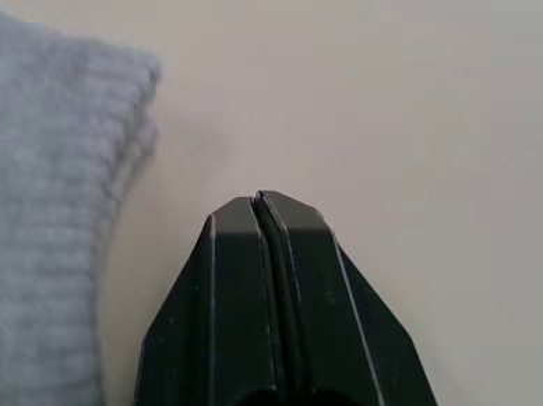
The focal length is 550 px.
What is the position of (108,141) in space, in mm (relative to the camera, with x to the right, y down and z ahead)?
(-28, -10, 90)

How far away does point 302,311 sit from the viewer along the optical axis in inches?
2.48

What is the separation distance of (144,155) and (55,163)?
0.017 m

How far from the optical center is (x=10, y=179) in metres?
0.083

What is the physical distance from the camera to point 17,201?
0.263 ft

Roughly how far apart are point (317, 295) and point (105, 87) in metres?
0.057

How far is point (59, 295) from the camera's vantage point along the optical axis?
71 mm

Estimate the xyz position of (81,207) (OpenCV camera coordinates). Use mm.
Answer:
(-29, 1, 81)

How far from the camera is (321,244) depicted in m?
0.073

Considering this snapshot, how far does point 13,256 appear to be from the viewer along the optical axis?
74 millimetres

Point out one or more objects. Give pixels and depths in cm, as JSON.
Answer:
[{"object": "socks", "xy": [105, 123], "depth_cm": 9.2}]

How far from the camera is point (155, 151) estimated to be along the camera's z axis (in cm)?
10.1

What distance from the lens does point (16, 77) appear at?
99 millimetres
